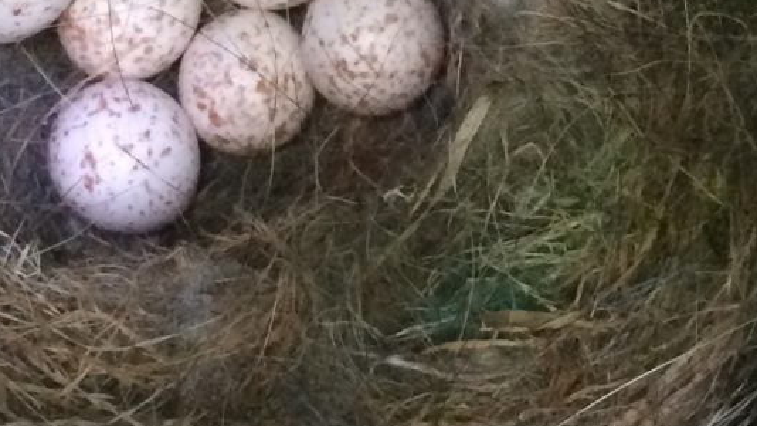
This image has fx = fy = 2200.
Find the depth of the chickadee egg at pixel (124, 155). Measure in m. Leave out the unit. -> 0.189
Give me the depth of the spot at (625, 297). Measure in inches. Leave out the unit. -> 7.4
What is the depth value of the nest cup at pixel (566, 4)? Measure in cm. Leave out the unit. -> 19.4
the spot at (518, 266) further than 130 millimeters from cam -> Yes.
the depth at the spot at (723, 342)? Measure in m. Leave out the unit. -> 0.186
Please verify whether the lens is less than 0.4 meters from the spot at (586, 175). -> Yes.
